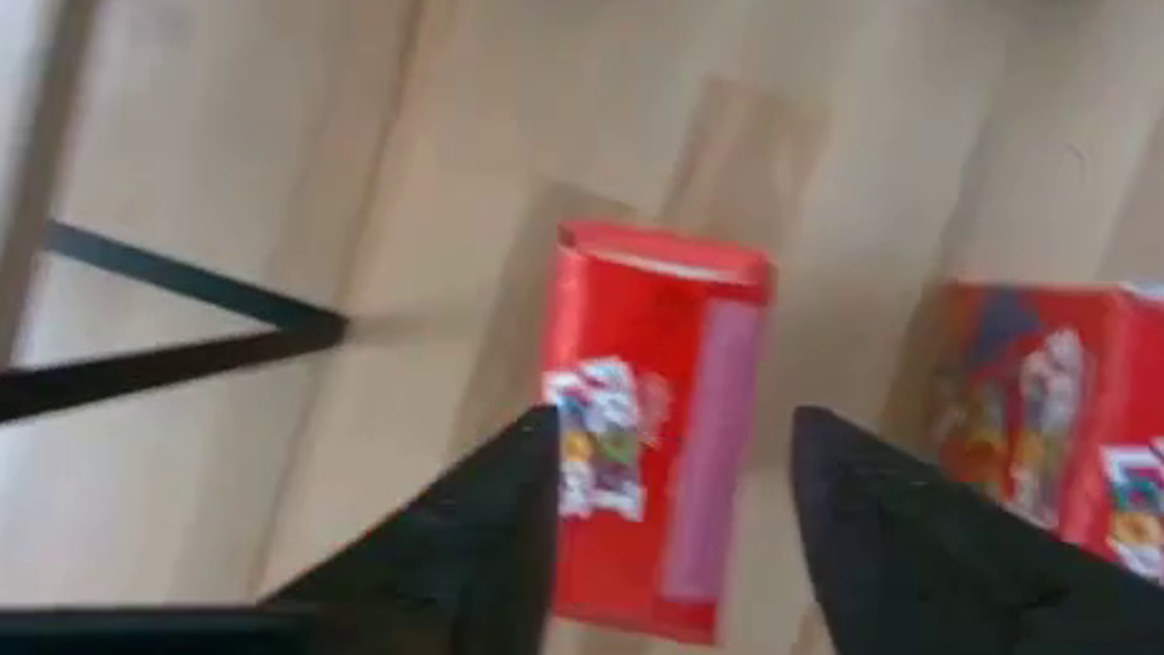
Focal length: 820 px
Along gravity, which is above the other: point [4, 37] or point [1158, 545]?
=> Point [4, 37].
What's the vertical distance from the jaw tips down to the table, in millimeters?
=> 159 millimeters.
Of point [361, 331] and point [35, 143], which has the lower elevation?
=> Point [361, 331].
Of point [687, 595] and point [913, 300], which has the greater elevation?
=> Point [687, 595].
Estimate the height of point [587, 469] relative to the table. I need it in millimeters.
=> 128 millimeters.
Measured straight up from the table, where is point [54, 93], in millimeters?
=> 142 millimeters.
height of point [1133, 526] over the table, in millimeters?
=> 124 millimeters.
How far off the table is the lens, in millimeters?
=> 268 millimeters.
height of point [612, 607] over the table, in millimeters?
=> 128 millimeters.
